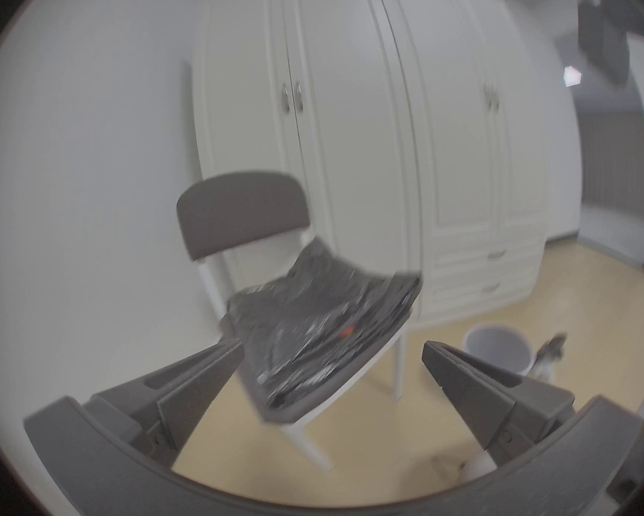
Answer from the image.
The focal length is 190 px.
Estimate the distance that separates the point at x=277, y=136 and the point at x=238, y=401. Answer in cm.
103.9

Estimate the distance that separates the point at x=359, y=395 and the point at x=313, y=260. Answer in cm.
53.9

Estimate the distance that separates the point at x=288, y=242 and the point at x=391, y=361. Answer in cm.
65.1

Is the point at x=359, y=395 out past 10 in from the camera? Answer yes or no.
Yes

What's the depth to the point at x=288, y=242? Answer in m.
0.715

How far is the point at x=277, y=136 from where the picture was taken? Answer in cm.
57.8

